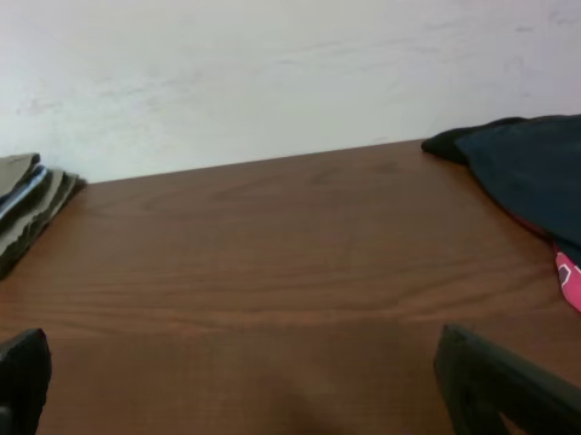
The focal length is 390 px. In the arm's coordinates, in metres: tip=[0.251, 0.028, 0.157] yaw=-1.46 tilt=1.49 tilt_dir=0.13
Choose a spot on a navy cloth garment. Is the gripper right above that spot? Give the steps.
Navy cloth garment: at (548, 163)
Where the gripper would land: below the image
Gap right in the image ~ 0.280 m
Gap up in the image ~ 0.295 m
Image right, in the arm's axes = (cos(yaw), sin(yaw)) = (cos(-1.46), sin(-1.46)) = (0.111, -0.994)
Image up, in the arm's axes = (-sin(yaw), cos(yaw)) = (0.994, 0.111)
Move = gap right * image right + gap up * image up = 0.280 * (0.111, -0.994) + 0.295 * (0.994, 0.111) = (0.324, -0.246) m
Goal = tip + move = (0.251, 0.028) + (0.324, -0.246) = (0.575, -0.218) m
Length of the move = sqrt(0.324**2 + (-0.246)**2) = 0.407 m
Lined up (within 0.02 m)? 0.407 >= 0.02, so no
